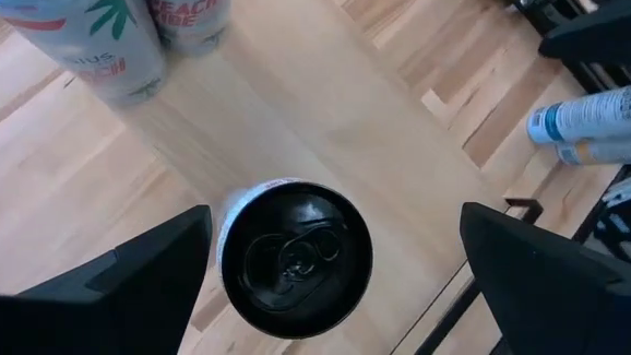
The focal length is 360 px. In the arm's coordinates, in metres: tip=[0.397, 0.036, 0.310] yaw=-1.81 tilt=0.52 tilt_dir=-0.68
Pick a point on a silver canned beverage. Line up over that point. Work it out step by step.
Silver canned beverage: pixel (295, 259)
Spot straight below the gripper: (318, 220)
Error right in the picture ≈ -0.008 m
Error up in the picture ≈ -0.013 m
Picture right, in the arm's axes = (cos(yaw), sin(yaw)) = (cos(-1.81), sin(-1.81)) = (-0.237, -0.972)
Picture up, in the arm's axes = (-sin(yaw), cos(yaw)) = (0.972, -0.237)
Move = error right × picture right + error up × picture up = -0.008 × (-0.237, -0.972) + (-0.013) × (0.972, -0.237) = (-0.011, 0.011) m
Target = tip + move = (0.397, 0.036) + (-0.011, 0.011) = (0.386, 0.047) m
Distance to move = √((-0.011)² + 0.011²) = 0.016 m
Lined up already (within 0.02 m)? 0.016 < 0.02, so yes
